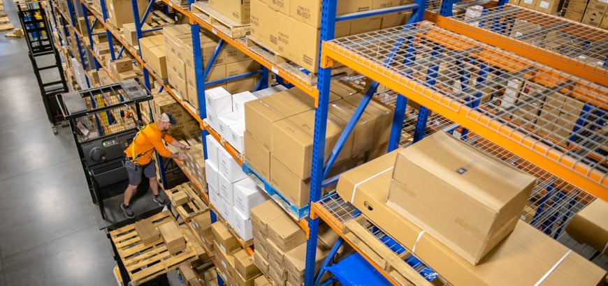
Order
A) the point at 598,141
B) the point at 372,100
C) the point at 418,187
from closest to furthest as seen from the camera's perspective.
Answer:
the point at 598,141 → the point at 418,187 → the point at 372,100

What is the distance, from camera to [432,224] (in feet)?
8.02

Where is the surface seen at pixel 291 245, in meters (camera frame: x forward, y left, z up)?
(3.91, 0.13, -1.02)

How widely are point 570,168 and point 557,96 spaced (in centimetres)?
92

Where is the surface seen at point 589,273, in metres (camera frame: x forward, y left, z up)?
(2.28, -1.66, -0.76)

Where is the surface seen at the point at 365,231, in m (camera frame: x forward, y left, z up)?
(2.92, -0.46, -0.66)

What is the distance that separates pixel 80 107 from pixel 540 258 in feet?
17.2

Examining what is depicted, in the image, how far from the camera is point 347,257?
3467 mm

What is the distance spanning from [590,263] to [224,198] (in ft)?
12.3

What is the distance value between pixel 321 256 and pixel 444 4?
8.42 ft

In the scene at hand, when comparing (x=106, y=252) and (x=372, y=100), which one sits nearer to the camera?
(x=372, y=100)

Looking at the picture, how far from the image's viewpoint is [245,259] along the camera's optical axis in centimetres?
491

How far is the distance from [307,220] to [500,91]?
2069 mm

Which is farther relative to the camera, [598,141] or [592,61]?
[592,61]

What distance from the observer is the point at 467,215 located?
2.19 meters

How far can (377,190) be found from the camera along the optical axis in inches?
113

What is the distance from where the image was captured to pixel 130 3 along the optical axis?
7.00 meters

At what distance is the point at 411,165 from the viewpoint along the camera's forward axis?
2404 mm

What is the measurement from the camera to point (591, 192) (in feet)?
5.51

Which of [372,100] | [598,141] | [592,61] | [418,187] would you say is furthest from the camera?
[372,100]

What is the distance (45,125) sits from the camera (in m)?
10.2

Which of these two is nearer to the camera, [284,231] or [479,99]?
[479,99]

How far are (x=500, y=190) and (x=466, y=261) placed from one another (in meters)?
0.48
